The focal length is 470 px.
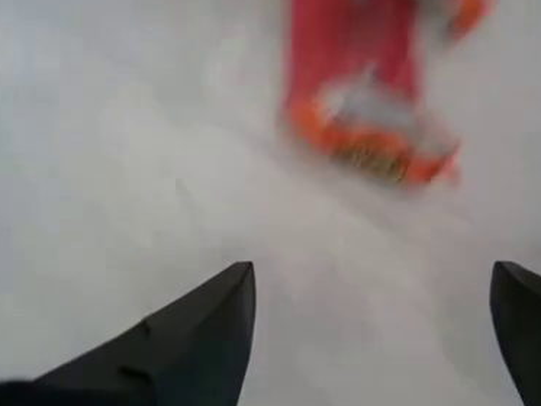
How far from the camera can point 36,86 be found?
20.0 centimetres

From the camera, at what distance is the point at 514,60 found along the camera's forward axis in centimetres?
21.6

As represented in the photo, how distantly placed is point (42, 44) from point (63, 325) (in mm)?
111

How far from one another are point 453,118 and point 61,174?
0.17 m

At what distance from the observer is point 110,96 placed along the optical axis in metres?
0.20

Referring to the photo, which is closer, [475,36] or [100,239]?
[100,239]

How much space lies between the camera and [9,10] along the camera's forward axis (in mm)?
203

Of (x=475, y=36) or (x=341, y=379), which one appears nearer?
(x=341, y=379)

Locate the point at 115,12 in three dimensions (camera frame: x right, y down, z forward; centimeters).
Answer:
(-6.3, -7.9, 20.6)

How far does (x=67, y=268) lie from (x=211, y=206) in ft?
0.19

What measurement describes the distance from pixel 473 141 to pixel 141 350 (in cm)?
18.8

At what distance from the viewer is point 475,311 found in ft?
0.65

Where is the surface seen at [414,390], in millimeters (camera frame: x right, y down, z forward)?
(62, 80, 193)

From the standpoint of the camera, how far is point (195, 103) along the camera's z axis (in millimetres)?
203

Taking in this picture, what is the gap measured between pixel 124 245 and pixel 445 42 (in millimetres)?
170

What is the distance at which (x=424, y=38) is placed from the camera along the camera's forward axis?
8.41 inches

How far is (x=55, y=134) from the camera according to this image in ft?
0.65

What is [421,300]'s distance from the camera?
19.8 centimetres

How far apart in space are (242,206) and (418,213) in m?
0.08

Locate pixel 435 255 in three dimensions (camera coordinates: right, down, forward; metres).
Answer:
(0.074, 0.024, 0.201)
